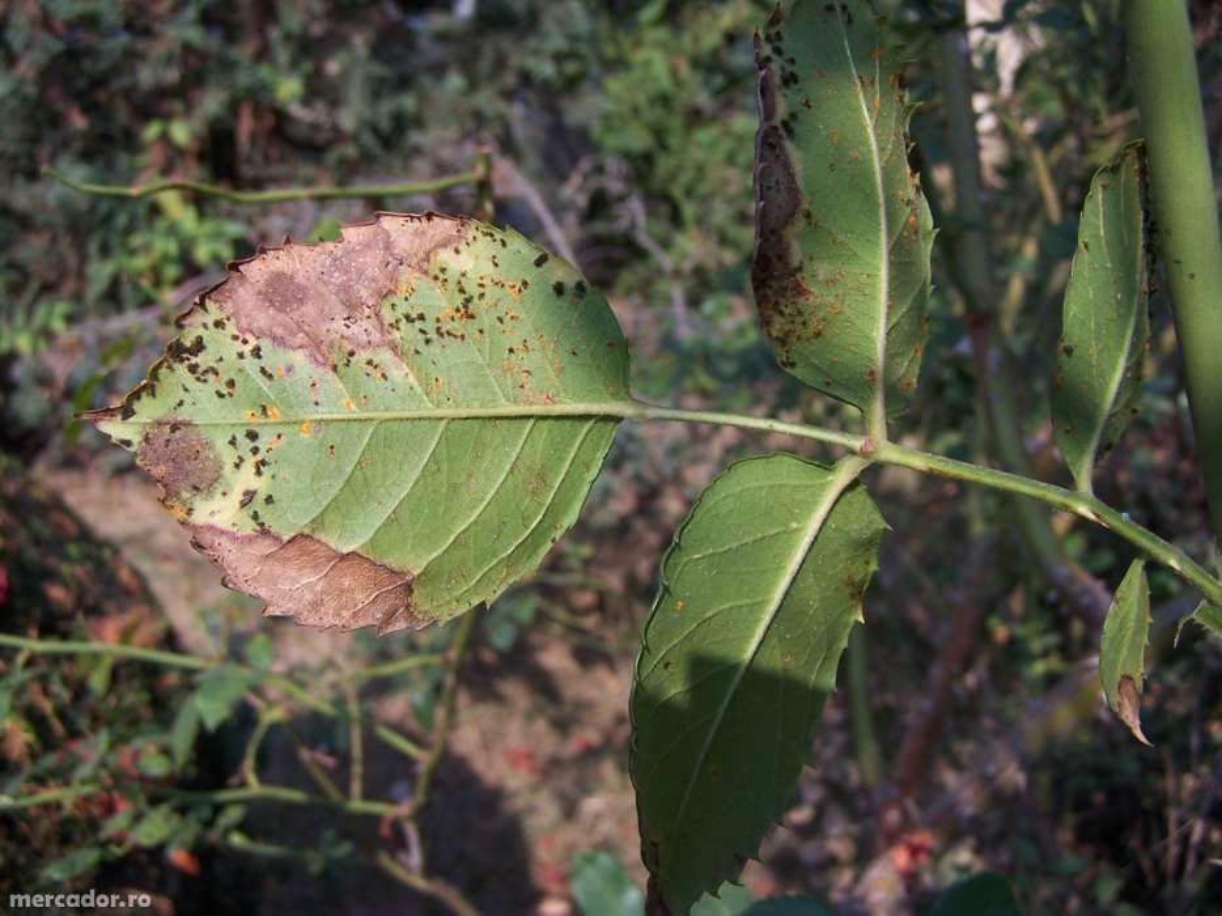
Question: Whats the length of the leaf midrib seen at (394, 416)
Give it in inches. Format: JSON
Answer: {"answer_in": 2.1}

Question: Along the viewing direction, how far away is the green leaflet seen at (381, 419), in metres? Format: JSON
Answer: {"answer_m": 0.157}

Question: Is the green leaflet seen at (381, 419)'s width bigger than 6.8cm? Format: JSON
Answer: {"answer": false}

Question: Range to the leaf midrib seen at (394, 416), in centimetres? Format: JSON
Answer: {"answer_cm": 15.7}

